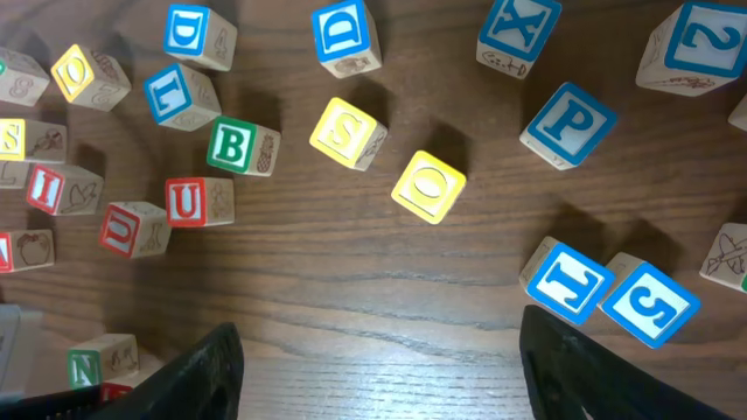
TCP advance needed to reach the red-lettered wooden cube at column 199, row 196 - 14 cm
EE vertical move in image to aim at the green block at column 235, row 132 - up
end effector approach offset of the green block at column 235, row 132 - 15 cm
the yellow cube at column 432, row 182 depth (from camera) - 20 cm
L/R of the yellow cube at column 432, row 182 w.r.t. gripper - right
lateral correction for the green block at column 235, row 132 - left
